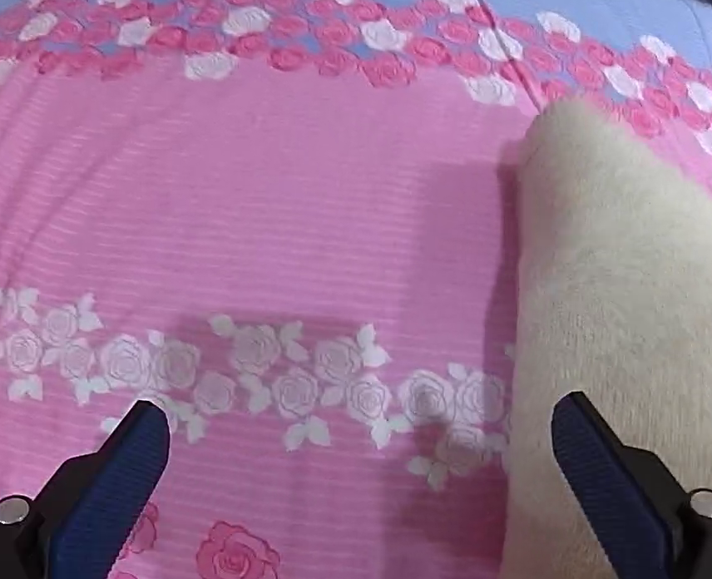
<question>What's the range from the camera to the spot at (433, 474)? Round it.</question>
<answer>8 in</answer>
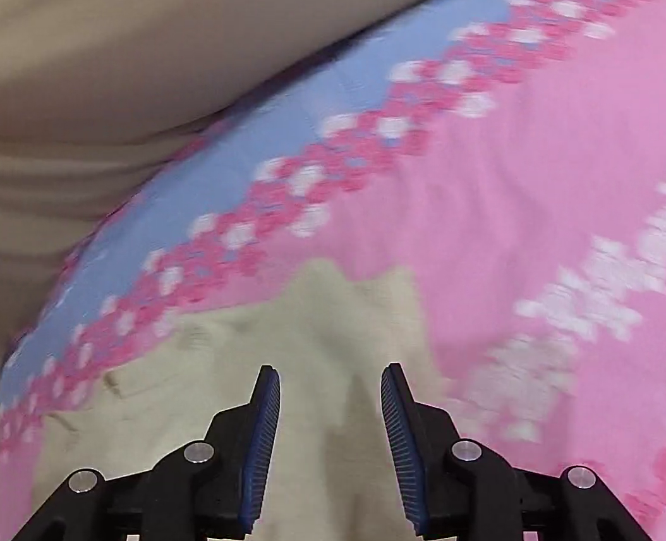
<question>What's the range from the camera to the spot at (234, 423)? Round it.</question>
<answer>4 in</answer>
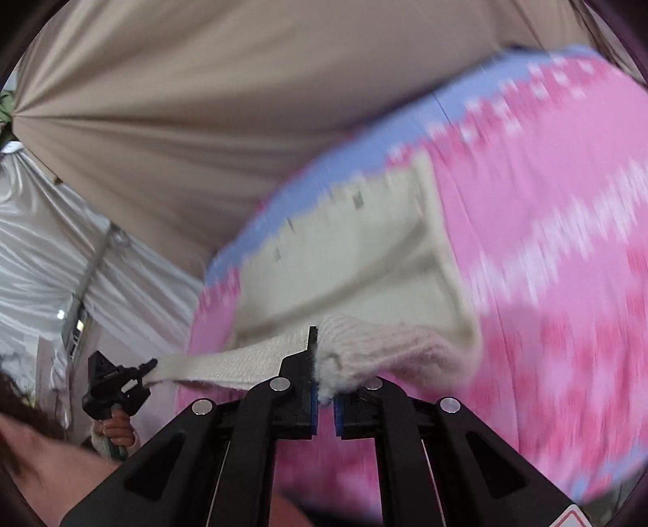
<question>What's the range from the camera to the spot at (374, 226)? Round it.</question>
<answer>14 in</answer>
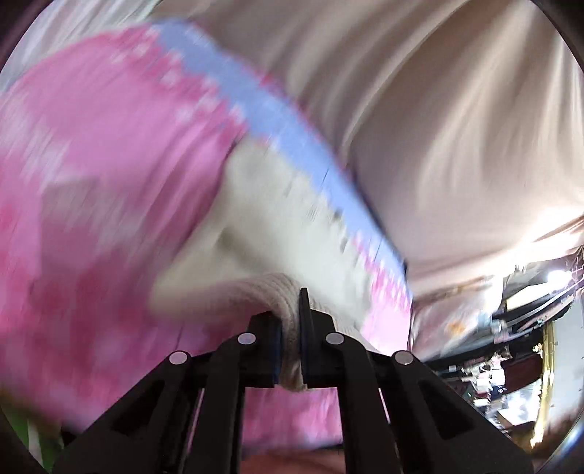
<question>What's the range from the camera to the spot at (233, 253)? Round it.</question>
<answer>11 in</answer>
